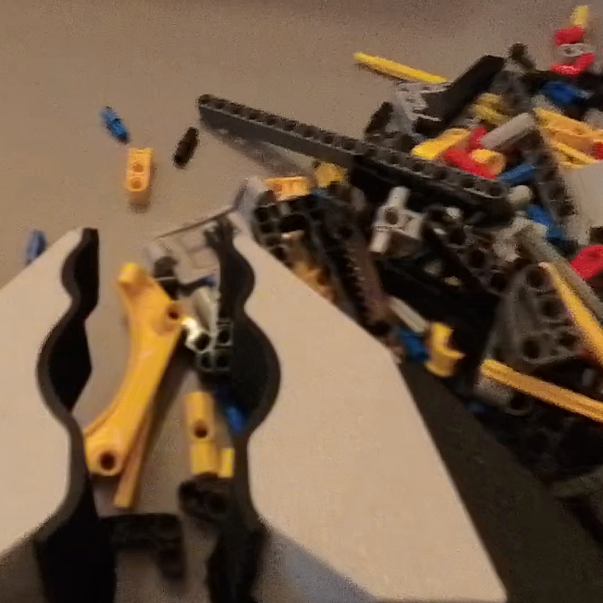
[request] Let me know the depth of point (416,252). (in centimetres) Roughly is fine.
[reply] 19cm.
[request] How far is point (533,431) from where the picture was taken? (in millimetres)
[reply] 168mm.
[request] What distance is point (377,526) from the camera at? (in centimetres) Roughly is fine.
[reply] 7cm.
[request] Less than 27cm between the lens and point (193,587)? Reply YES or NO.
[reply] YES.
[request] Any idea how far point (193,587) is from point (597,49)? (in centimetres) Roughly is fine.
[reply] 26cm.
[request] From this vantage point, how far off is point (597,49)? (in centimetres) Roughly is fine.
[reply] 29cm.
